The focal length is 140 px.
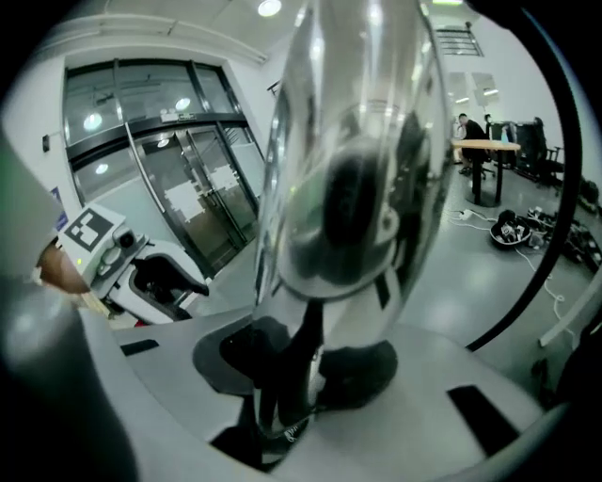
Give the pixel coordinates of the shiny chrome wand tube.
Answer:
[348, 140]

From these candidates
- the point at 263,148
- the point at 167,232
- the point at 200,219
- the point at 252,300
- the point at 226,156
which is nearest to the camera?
the point at 252,300

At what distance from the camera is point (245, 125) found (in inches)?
116.41

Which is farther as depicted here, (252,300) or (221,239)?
(221,239)

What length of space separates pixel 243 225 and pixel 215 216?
0.591m

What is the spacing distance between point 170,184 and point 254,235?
1.799 metres

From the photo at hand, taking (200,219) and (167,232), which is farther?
(200,219)

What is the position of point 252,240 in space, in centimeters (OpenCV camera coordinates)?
(-91.2, 9.9, 288.3)

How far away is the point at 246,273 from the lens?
1.876 meters

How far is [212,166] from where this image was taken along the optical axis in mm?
2227

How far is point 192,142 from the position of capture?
1852 millimetres

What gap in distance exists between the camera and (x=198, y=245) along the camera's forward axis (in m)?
1.989

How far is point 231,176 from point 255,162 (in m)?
0.929

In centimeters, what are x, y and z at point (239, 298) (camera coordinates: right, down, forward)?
(-64.0, 70.9, 146.1)

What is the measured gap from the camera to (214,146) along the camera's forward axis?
7.439 ft

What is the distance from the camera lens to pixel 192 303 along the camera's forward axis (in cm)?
165.5

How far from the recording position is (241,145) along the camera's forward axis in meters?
2.867

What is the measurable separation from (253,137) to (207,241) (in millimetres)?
2778
